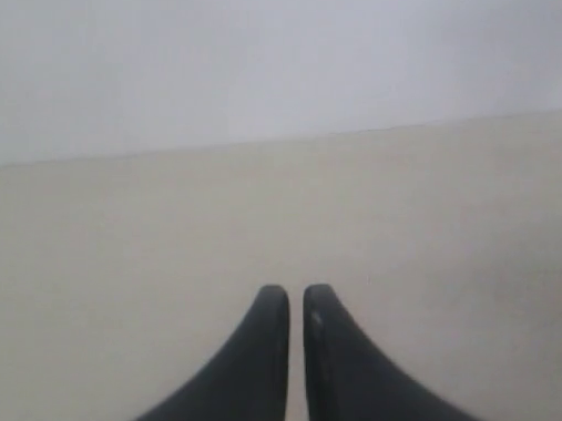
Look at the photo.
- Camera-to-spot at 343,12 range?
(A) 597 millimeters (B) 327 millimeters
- (A) 597 millimeters
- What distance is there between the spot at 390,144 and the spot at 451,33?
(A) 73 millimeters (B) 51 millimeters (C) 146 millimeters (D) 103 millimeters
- (C) 146 millimeters
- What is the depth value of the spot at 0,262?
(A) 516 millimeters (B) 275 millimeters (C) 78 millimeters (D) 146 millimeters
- (A) 516 millimeters
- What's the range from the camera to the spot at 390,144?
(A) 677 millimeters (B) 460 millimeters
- (A) 677 millimeters
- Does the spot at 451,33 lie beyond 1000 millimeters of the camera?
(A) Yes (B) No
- (B) No
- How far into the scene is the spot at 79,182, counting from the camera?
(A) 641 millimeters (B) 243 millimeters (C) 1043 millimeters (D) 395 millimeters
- (A) 641 millimeters
